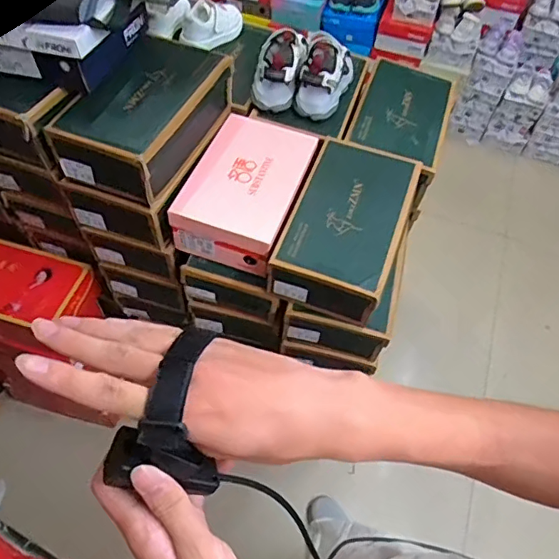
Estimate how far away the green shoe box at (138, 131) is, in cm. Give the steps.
Endpoints: (204, 51), (82, 183)
Physical size: about 33.0 cm
Apparent size = sqrt((204 - 82)^2 + (183 - 51)^2) = 180 px
Focal length: about 510 px
Depth = focal length * physical size / apparent size = 510 * 33.0 / 180 = 93.5 cm
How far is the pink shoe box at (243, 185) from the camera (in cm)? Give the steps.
Endpoints: (265, 121), (210, 259)
Physical size: about 28.7 cm
Apparent size = sqrt((265 - 210)^2 + (259 - 121)^2) = 149 px
Depth = focal length * physical size / apparent size = 510 * 28.7 / 149 = 98.2 cm
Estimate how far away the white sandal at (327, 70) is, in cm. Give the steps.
Endpoints: (337, 39), (311, 120)
Physical size: about 17.7 cm
Apparent size = sqrt((337 - 311)^2 + (120 - 39)^2) = 85 px
Depth = focal length * physical size / apparent size = 510 * 17.7 / 85 = 106.2 cm
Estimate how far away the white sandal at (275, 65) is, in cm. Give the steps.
Endpoints: (290, 27), (265, 111)
Physical size: about 18.2 cm
Apparent size = sqrt((290 - 265)^2 + (111 - 27)^2) = 88 px
Depth = focal length * physical size / apparent size = 510 * 18.2 / 88 = 105.5 cm
